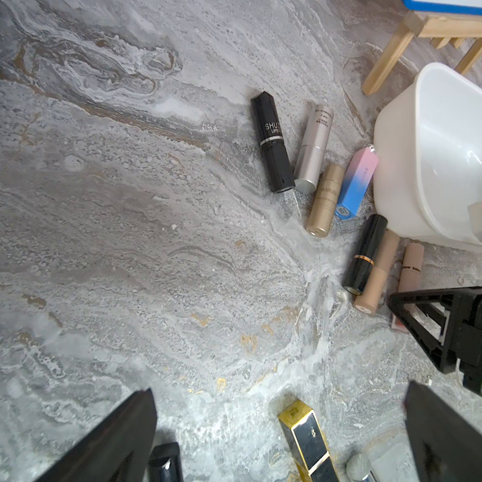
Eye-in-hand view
lateral offset of the small black lipstick at x=268, y=126 from the gripper fingers? (Unit: centimeters) Return JSON. Positive means right.
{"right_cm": -0.9}

Along the gripper's forward direction, how far do the fingertips have left to the small black lipstick at x=268, y=126? (Unit: centimeters) Return JSON.
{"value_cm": 17.5}

in the cam frame, jaws up or down toward the small black lipstick at x=268, y=126
Return JSON.
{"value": "up"}

